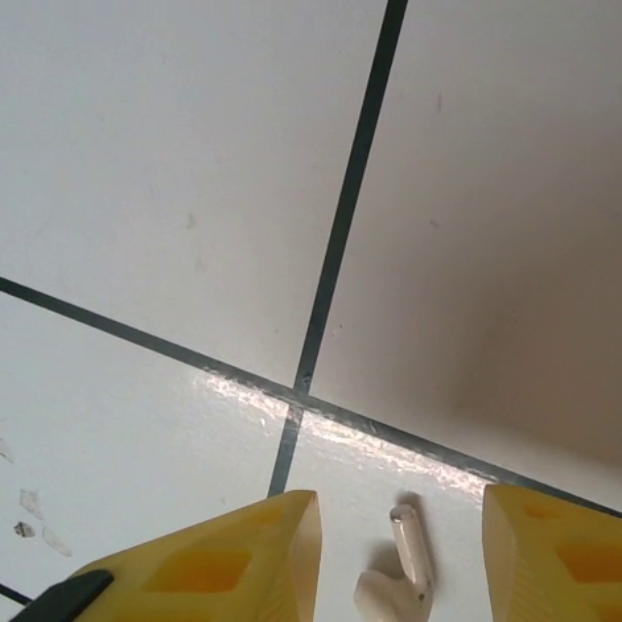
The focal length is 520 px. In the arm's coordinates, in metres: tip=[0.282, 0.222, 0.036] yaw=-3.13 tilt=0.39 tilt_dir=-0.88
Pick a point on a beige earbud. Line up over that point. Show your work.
Beige earbud: pixel (400, 587)
Where the gripper would land: (427, 456)
Error right in the image ≈ -0.006 m
Error up in the image ≈ -0.033 m
Image right, in the arm's axes = (cos(yaw), sin(yaw)) = (cos(-3.13), sin(-3.13)) = (-1.000, -0.012)
Image up, in the arm's axes = (-sin(yaw), cos(yaw)) = (0.012, -1.000)
Move = error right × image right + error up × image up = -0.006 × (-1.000, -0.012) + (-0.033) × (0.012, -1.000) = (0.006, 0.033) m
Goal = tip + move = (0.282, 0.222) + (0.006, 0.033) = (0.288, 0.255) m
Distance to move = √(0.006² + 0.033²) = 0.034 m
Lined up to begin with (within 0.02 m)? 0.034 ≥ 0.02, so no
